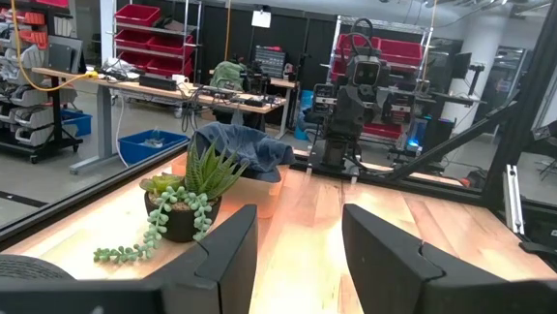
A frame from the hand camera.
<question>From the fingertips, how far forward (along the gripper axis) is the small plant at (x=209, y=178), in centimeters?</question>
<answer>27.7 centimeters</answer>
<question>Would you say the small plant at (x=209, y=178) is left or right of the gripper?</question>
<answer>left</answer>
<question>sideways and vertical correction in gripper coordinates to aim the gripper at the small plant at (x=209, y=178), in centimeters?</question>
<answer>left: 9.4 centimeters / down: 9.9 centimeters</answer>
